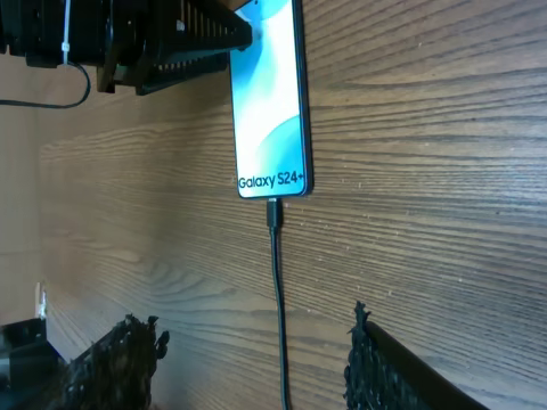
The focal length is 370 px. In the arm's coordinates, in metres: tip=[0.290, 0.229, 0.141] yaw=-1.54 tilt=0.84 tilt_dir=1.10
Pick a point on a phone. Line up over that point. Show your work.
Phone: at (274, 154)
Spot straight below the gripper: (451, 256)
Offset right in the picture ≈ -0.124 m
Offset up in the picture ≈ 0.060 m
Picture right, in the arm's axes = (cos(yaw), sin(yaw)) = (cos(-1.54), sin(-1.54)) = (0.031, -1.000)
Picture up, in the arm's axes = (-sin(yaw), cos(yaw)) = (1.000, 0.031)
Move = offset right · picture right + offset up · picture up = -0.124 · (0.031, -1.000) + 0.060 · (1.000, 0.031) = (0.056, 0.126) m
Goal = tip + move = (0.290, 0.229) + (0.056, 0.126) = (0.346, 0.355) m
Distance to move = √(0.056² + 0.126²) = 0.138 m
Lined up before moving (within 0.02 m)? 0.138 ≥ 0.02, so no
